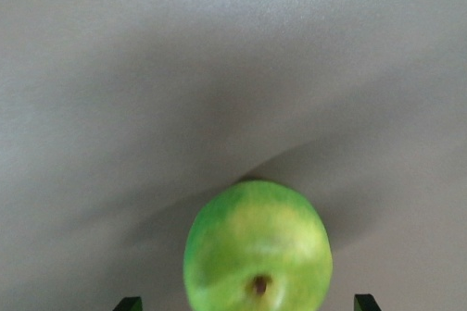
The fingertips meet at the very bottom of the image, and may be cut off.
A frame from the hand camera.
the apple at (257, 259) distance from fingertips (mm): 20
